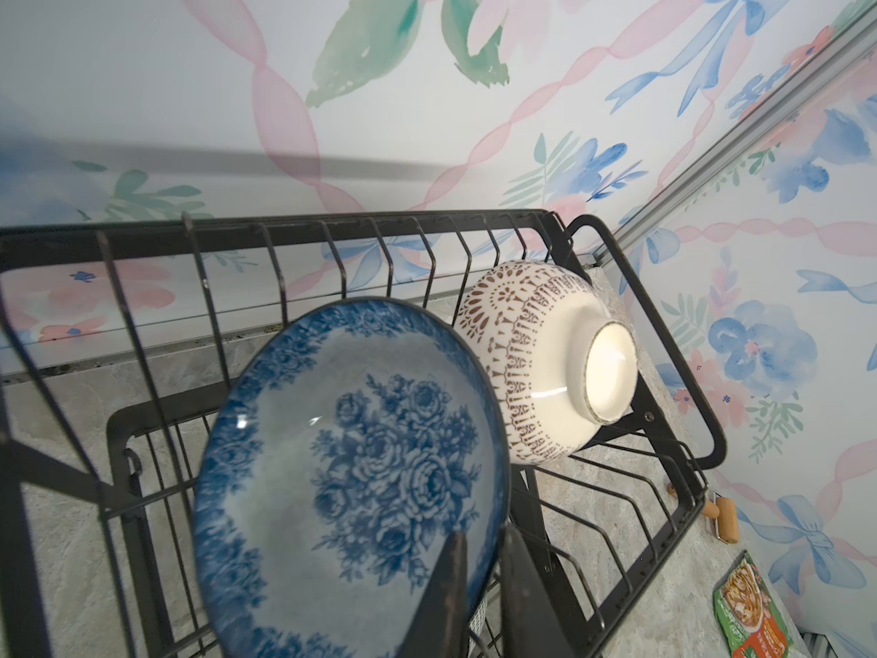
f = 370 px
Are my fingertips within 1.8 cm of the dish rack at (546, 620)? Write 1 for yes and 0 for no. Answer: 0
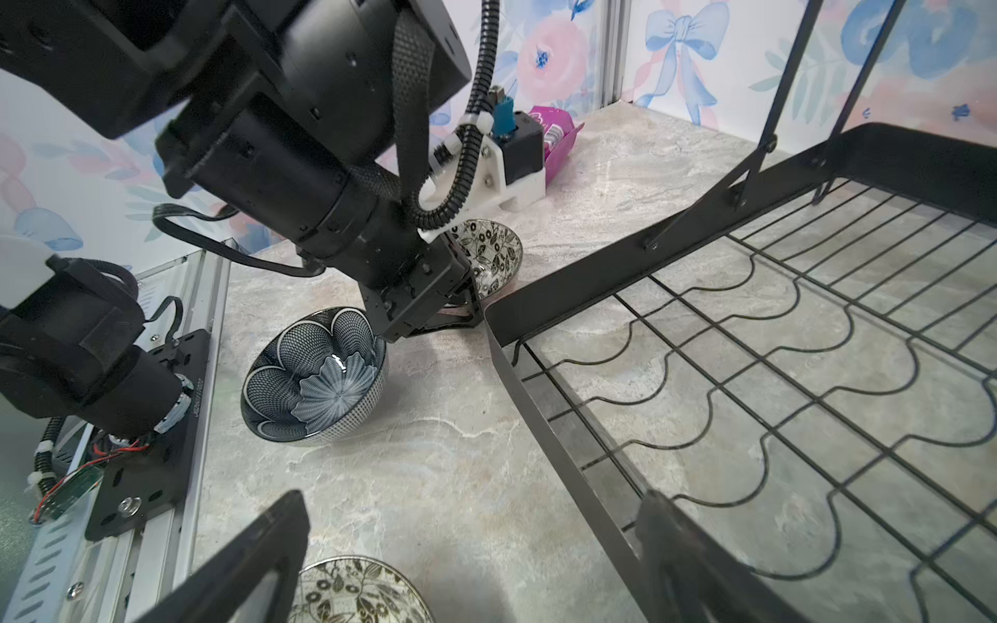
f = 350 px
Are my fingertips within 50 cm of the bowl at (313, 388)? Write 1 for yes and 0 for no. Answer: 1
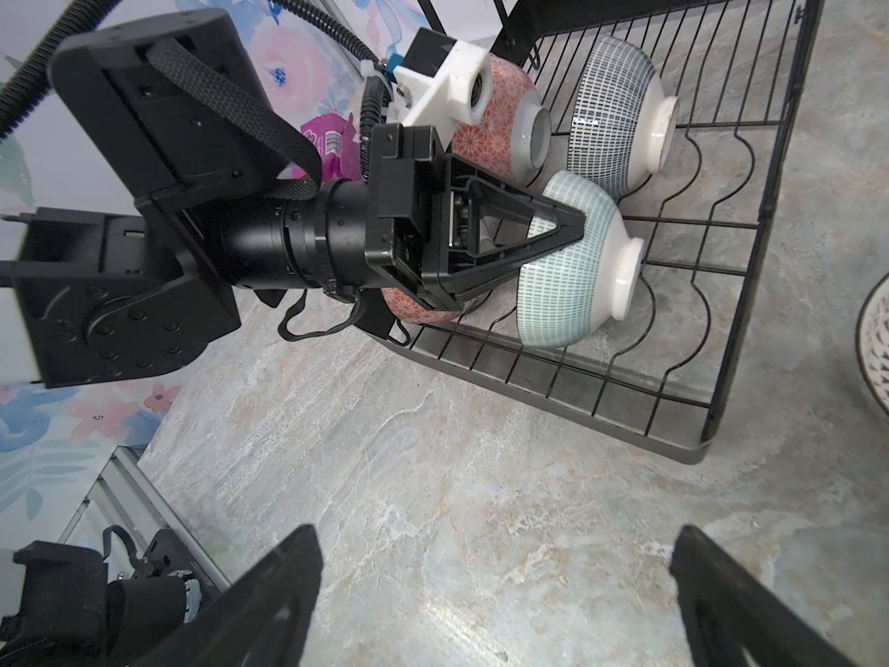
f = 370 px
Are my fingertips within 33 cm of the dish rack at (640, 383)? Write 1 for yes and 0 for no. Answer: 1
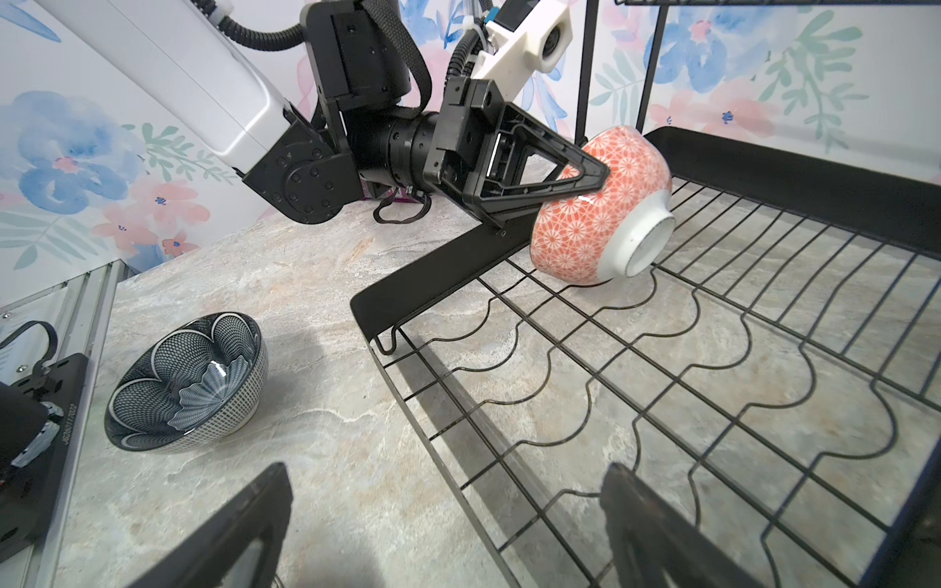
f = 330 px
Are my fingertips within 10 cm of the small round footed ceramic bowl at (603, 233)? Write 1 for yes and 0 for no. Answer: 0
